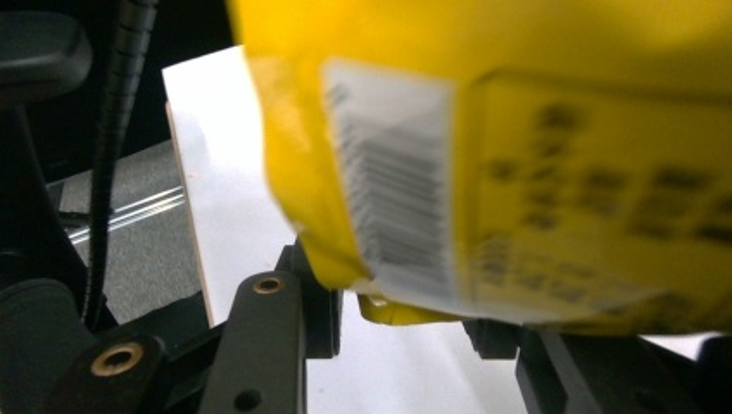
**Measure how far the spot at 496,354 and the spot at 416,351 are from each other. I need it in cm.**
8.4cm

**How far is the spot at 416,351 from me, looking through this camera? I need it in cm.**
15.9cm

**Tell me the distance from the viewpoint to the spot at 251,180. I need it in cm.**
23.6cm

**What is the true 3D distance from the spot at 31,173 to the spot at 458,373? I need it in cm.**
25.0cm

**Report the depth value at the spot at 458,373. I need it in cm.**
15.2cm

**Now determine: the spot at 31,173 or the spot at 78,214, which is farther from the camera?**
The spot at 78,214

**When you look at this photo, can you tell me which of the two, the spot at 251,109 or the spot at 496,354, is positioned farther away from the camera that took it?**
The spot at 251,109

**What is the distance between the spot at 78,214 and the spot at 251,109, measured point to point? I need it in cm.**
115.1cm

